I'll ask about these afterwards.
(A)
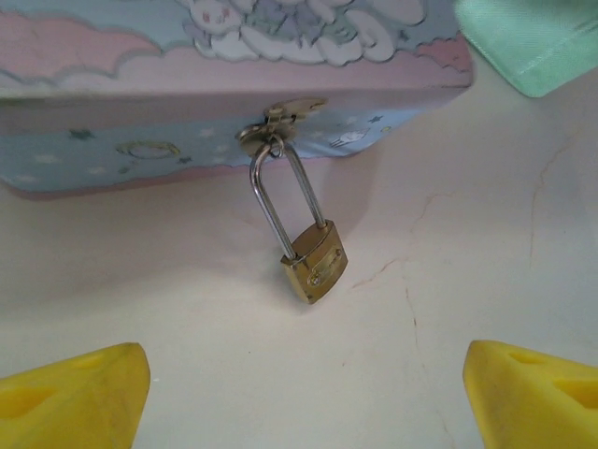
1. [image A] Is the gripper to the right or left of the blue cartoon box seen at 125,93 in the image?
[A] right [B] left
[A] right
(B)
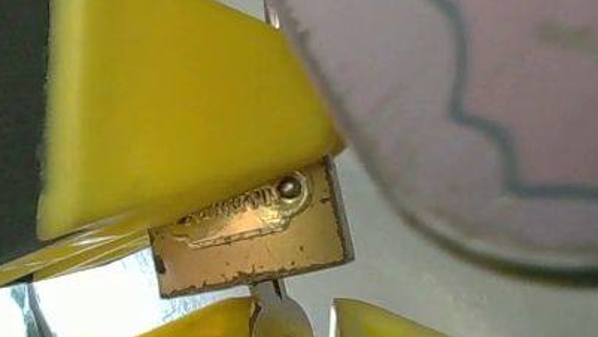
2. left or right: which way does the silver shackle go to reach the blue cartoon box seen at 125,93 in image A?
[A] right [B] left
[B] left
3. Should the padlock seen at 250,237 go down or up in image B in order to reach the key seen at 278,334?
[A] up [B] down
[B] down
